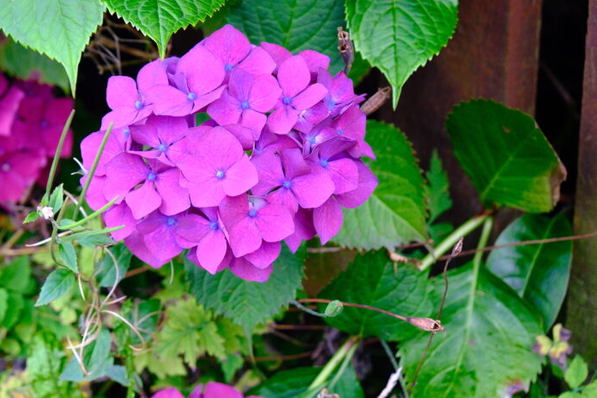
**Question:** distance camera the plant stem at [453, 240]
Give it in centimetres. Round it.
**Answer:** 68

